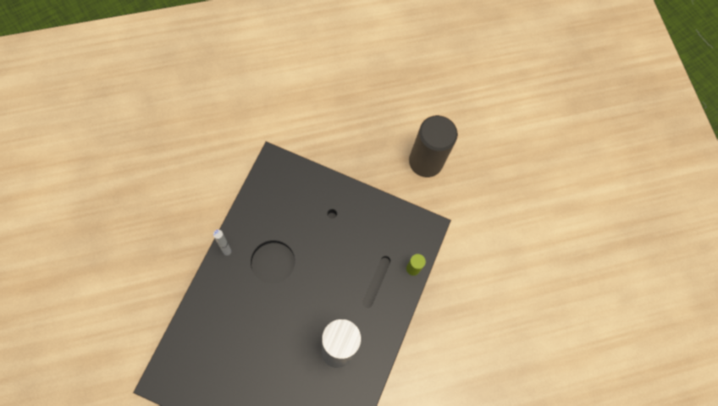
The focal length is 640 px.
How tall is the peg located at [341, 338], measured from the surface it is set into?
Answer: 56 millimeters
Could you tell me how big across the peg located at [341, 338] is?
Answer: 16 millimeters
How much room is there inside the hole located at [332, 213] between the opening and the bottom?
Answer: 8 millimeters
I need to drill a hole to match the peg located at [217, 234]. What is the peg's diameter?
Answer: 4 millimeters
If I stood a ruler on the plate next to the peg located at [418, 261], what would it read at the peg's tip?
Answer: 17 millimeters
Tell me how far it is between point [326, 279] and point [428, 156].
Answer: 94 millimeters
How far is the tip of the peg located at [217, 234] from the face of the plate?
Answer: 33 millimeters
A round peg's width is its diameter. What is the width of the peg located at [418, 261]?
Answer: 7 millimeters
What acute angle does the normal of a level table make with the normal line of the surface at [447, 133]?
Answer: 0 deg
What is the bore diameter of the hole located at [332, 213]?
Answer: 5 millimeters
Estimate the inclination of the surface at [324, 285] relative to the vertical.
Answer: 90 deg
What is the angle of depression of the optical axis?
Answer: 71 deg
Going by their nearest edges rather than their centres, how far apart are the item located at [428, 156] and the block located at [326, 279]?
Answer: 33 millimeters
